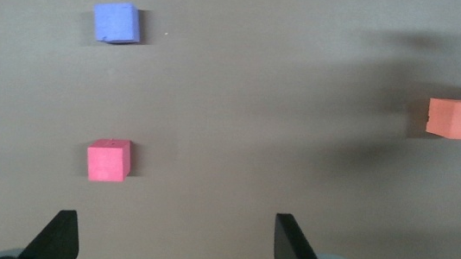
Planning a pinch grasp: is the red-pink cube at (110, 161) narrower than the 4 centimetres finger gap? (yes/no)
no
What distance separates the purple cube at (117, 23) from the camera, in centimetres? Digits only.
54.2
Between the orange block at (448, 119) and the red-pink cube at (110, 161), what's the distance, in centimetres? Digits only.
57.8
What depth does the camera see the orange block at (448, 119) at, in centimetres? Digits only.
56.1
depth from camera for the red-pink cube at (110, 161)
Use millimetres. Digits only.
569
